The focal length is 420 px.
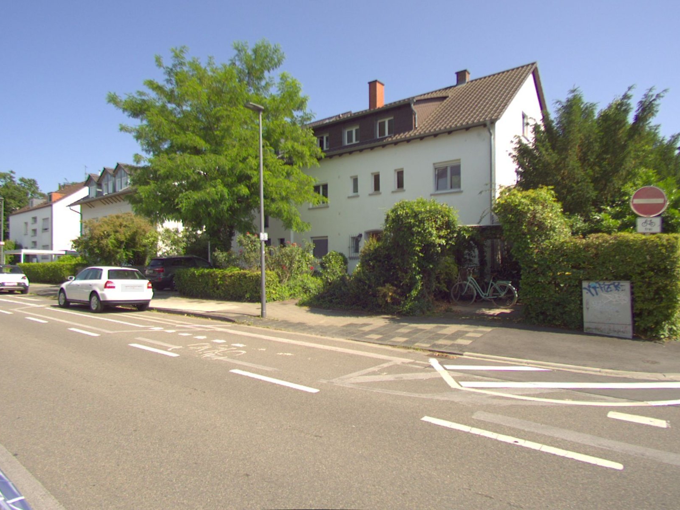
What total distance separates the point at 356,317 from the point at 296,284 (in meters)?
5.01

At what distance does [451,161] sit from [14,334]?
15160mm

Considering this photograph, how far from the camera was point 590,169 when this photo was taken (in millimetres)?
12327

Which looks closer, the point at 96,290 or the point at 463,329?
the point at 463,329

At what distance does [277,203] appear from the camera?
56.1ft

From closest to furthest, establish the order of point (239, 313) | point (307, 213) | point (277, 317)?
1. point (277, 317)
2. point (239, 313)
3. point (307, 213)

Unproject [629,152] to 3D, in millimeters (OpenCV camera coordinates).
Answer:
(7341, -2533, 11196)

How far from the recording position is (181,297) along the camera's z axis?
18.1m

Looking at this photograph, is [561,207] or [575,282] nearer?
[575,282]

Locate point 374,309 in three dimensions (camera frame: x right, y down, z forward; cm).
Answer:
(97, 150, 1212)

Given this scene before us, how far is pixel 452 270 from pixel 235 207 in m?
8.84

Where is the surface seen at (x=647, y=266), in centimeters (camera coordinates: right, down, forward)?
(581, 21, 838)

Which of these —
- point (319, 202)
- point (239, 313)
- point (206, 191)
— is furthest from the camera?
point (319, 202)

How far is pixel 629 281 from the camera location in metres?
8.48

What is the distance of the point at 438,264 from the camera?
11776 mm

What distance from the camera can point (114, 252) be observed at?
24.3 meters

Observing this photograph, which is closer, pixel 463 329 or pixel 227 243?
pixel 463 329

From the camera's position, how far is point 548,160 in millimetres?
12127

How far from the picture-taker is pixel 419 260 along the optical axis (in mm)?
11342

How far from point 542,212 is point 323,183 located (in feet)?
42.8

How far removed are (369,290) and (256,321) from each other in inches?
131

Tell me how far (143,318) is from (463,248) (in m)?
9.38

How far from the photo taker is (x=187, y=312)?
13.2 metres
